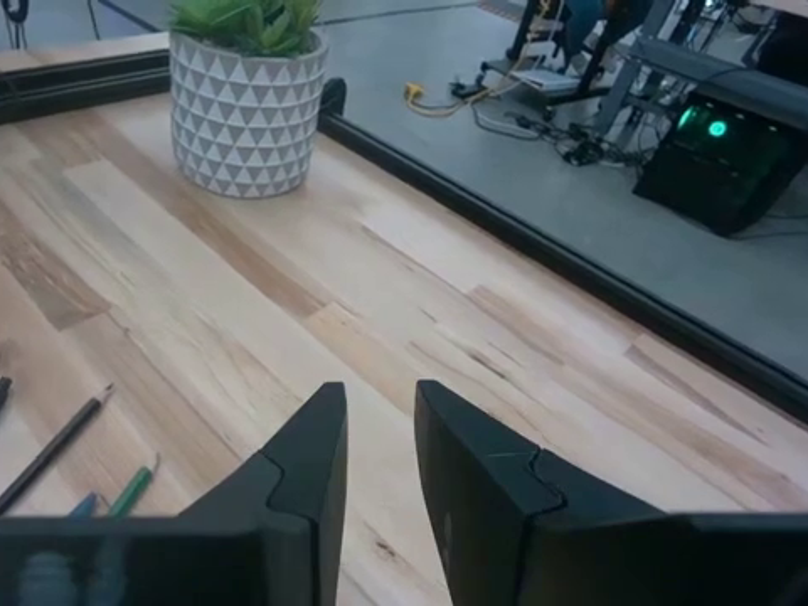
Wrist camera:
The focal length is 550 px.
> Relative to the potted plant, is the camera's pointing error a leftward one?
no
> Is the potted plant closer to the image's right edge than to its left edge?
no
